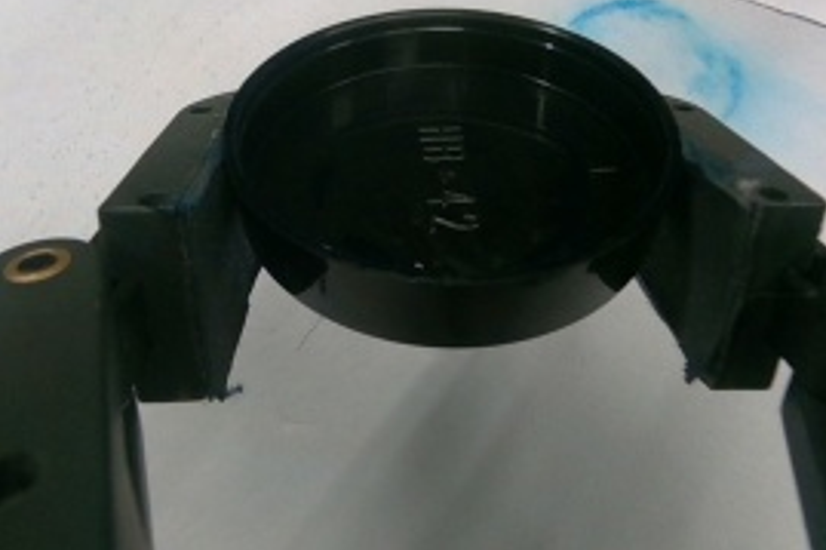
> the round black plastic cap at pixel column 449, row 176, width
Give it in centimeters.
6 cm
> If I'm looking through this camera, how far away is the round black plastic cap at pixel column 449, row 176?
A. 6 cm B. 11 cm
B
